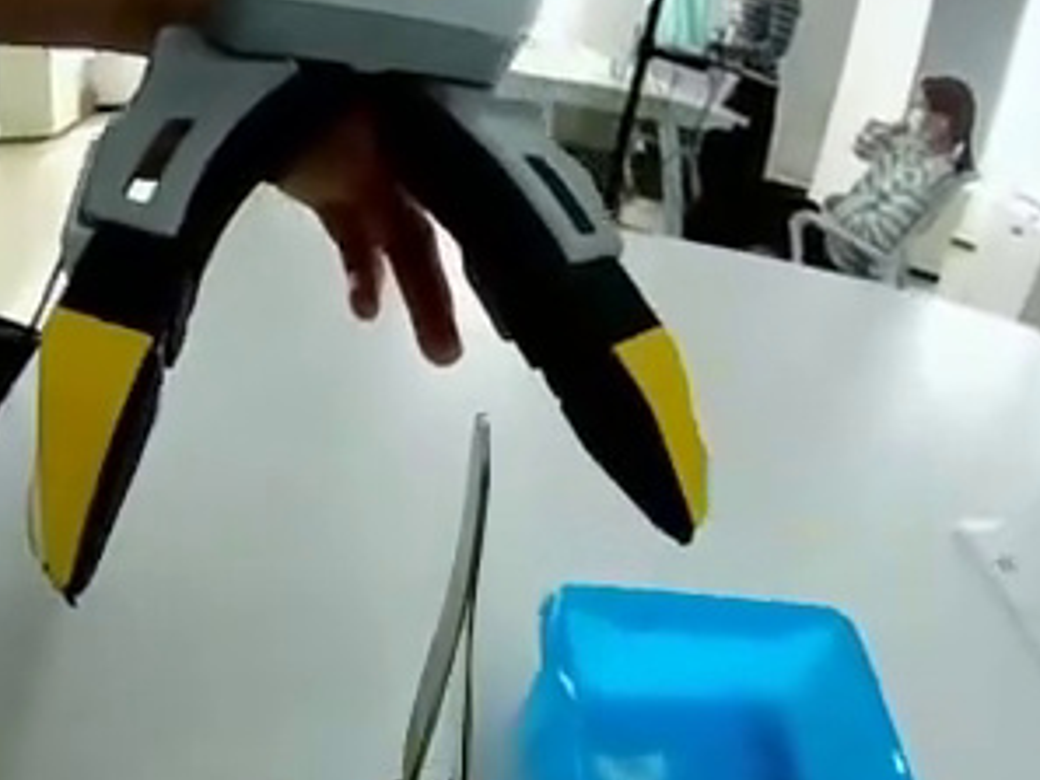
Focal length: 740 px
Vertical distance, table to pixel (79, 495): 14.2 cm.
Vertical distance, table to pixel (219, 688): 0.0 cm.
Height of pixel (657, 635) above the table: 3.8 cm.
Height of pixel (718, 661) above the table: 2.9 cm.
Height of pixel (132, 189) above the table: 17.9 cm.
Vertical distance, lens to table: 22.2 cm.
